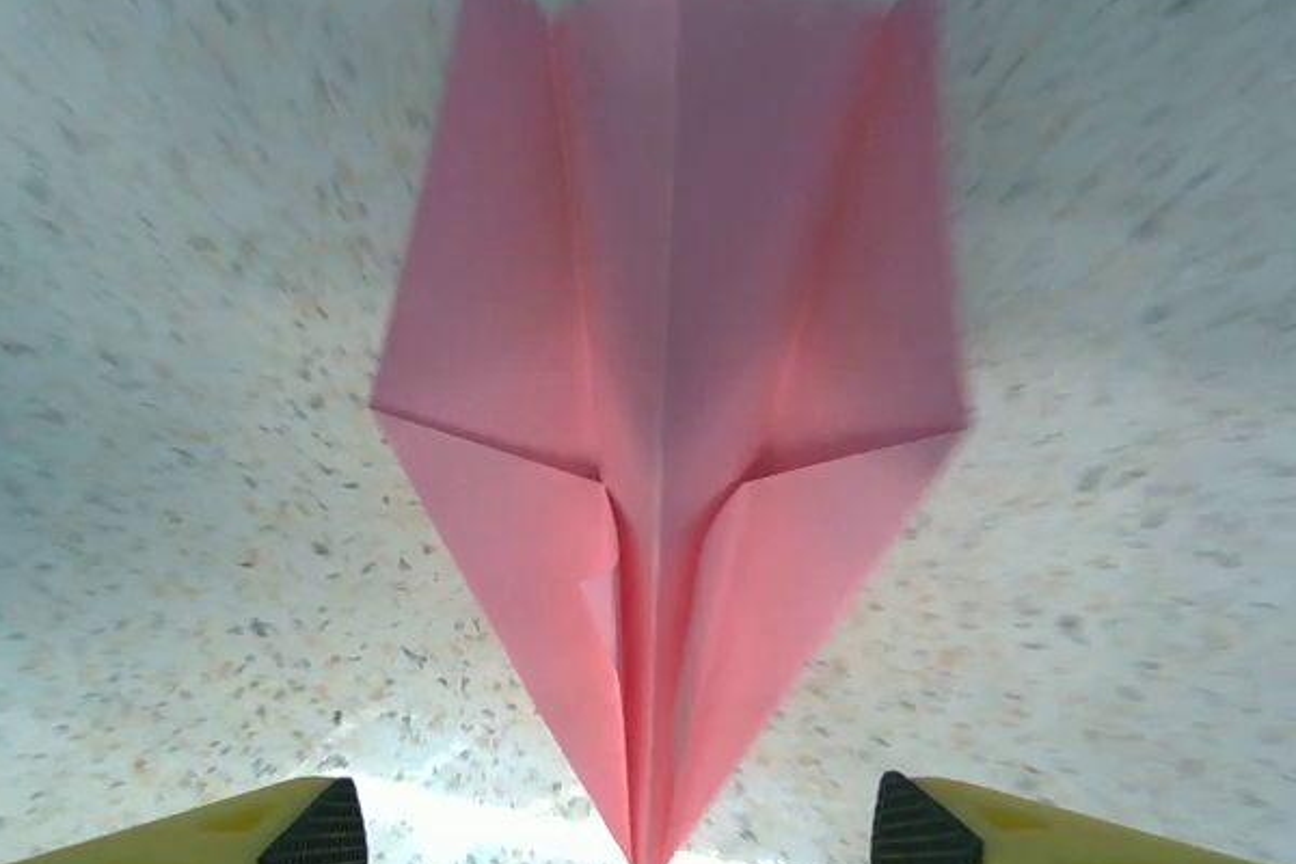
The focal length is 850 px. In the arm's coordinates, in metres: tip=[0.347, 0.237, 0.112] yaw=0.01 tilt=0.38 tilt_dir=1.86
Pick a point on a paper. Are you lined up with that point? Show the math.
Paper: pixel (670, 398)
Spot straight below the gripper: (662, 632)
Error right in the image ~ 0.001 m
Error up in the image ~ 0.048 m
Image right, in the arm's axes = (cos(yaw), sin(yaw)) = (cos(0.01), sin(0.01)) = (1.000, 0.010)
Image up, in the arm's axes = (-sin(yaw), cos(yaw)) = (-0.010, 1.000)
Move = error right * image right + error up * image up = 0.001 * (1.000, 0.010) + 0.048 * (-0.010, 1.000) = (0.001, 0.048) m
New position = tip + move = (0.347, 0.237) + (0.001, 0.048) = (0.348, 0.285) m
Distance to move = sqrt(0.001**2 + 0.048**2) = 0.048 m
Lined up (within 0.02 m)? 0.048 >= 0.02, so no
